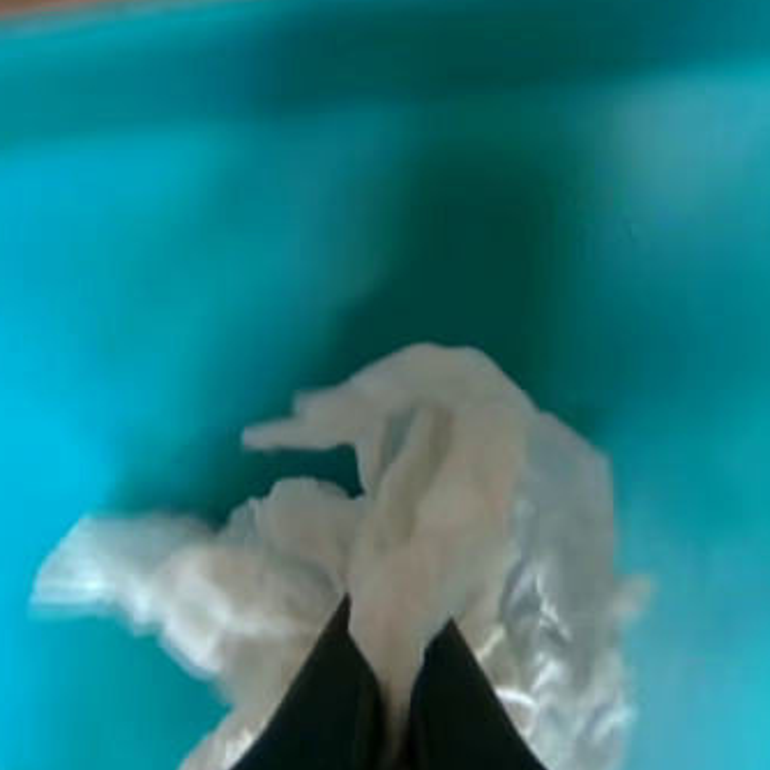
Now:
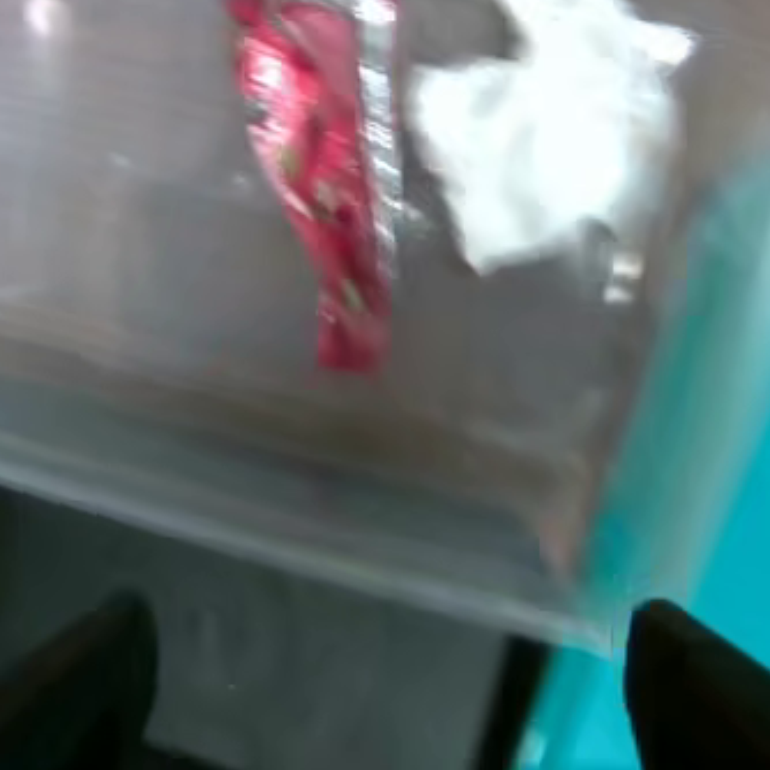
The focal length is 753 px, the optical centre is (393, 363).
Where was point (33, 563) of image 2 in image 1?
out of view
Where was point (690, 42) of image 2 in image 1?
out of view
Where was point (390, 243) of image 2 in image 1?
out of view
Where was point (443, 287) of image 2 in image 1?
out of view
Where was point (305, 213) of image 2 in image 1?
out of view
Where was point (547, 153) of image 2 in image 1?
out of view
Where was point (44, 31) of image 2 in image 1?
out of view
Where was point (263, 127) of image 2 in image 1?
out of view
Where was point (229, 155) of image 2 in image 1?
out of view
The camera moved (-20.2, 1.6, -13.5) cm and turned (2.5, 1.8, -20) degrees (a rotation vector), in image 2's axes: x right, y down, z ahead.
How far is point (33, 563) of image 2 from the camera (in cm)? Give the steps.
Match in image 1: out of view, so can't triangulate
Depth ≈ 32.9 cm
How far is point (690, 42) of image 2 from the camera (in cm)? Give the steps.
Match in image 1: out of view, so can't triangulate
Depth ≈ 24.1 cm
